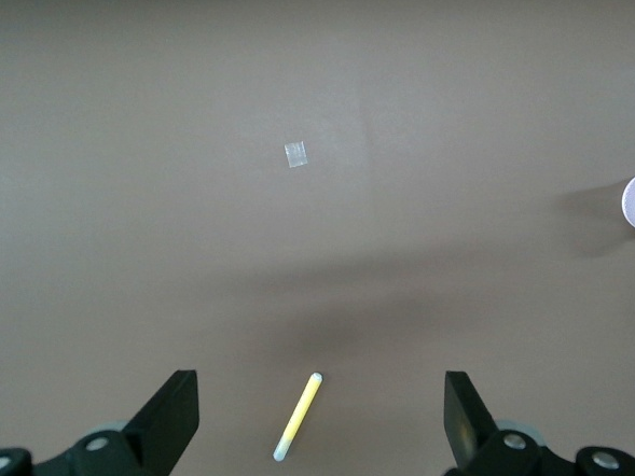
Pointing the fingers straight at the small pale scrap located at <295, 152> calls for a shift of 58 mm left and 119 mm up.
The approach-axis offset between the TCP and the small pale scrap located at <295, 152> is 388 mm.
